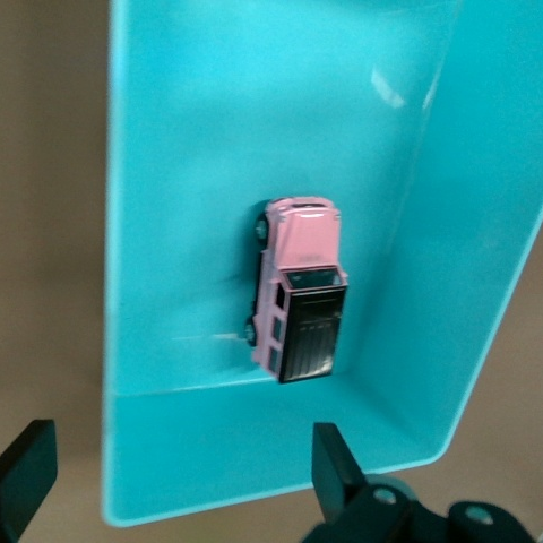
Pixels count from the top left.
Determine whether the gripper is lined up with the pink jeep toy at (291, 330) to a tolerance of 4 centimeters. (Y/N)
Answer: N
Hey, is the turquoise bin at (424, 113) within 50 centimeters of your fingertips right now? (Y/N)
Answer: Y
Depth estimate for the pink jeep toy at (291, 330), please. I need it in cm. Digits only.
Answer: 28
